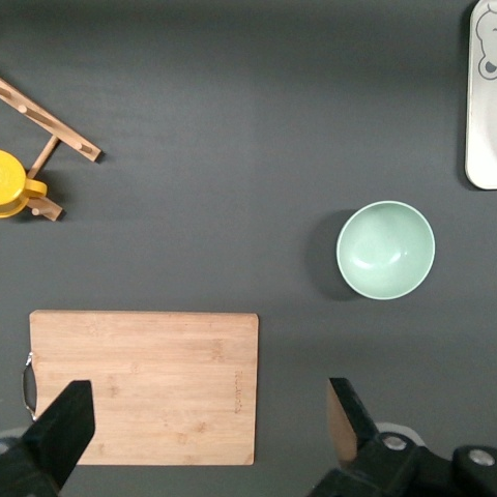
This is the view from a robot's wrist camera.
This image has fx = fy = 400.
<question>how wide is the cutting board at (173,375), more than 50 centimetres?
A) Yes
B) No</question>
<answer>B) No</answer>
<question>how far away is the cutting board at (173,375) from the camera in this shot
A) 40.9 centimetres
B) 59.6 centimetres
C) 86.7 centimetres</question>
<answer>B) 59.6 centimetres</answer>
